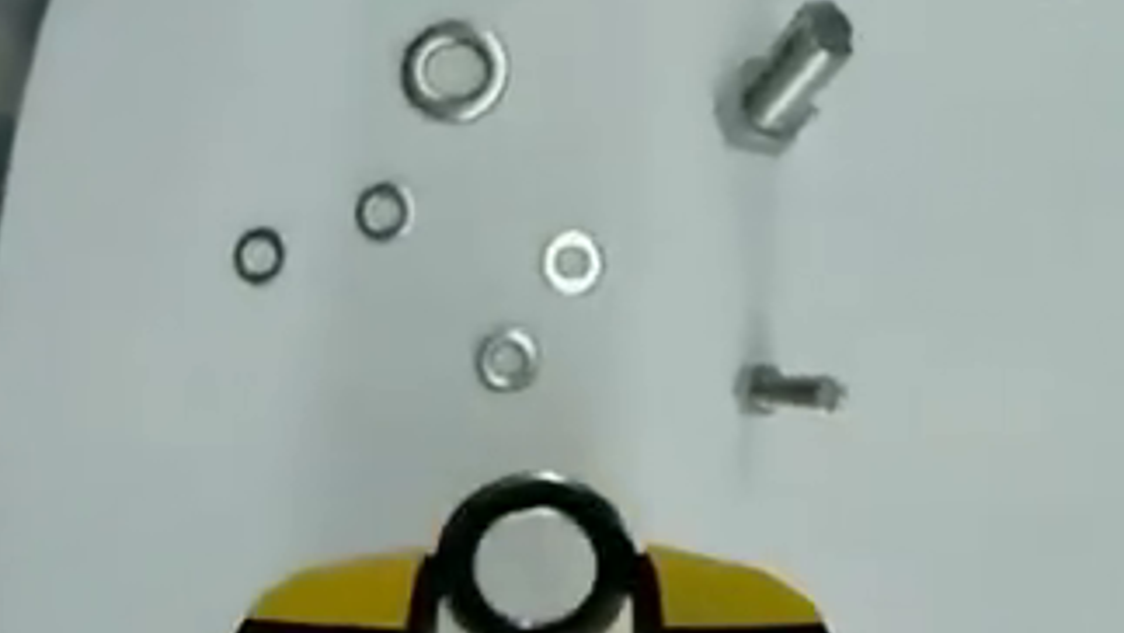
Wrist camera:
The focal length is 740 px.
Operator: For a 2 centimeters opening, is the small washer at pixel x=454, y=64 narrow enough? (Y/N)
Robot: N.
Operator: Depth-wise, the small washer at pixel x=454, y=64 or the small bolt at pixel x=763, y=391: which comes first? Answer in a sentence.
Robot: It's the small bolt.
